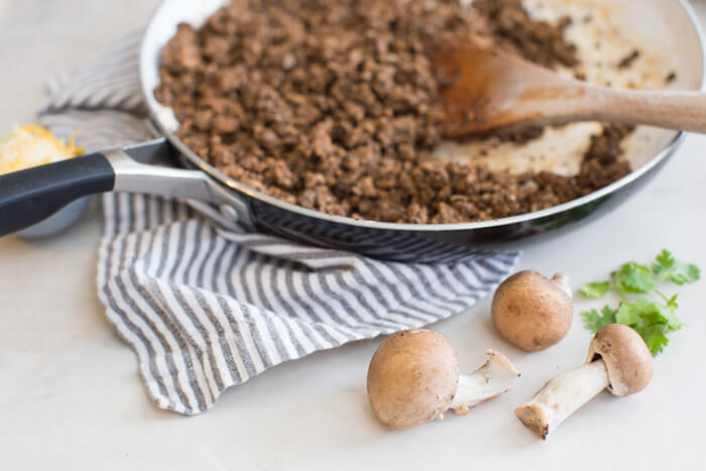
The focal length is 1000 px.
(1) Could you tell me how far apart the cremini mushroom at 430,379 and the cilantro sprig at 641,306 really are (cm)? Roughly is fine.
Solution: 12cm
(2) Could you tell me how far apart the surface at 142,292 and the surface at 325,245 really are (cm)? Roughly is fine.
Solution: 9cm
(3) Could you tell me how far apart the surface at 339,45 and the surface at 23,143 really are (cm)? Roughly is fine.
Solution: 18cm
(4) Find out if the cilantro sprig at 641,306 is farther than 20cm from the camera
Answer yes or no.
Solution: Yes
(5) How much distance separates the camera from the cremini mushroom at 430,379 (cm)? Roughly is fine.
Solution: 43cm
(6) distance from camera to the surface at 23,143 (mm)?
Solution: 518mm
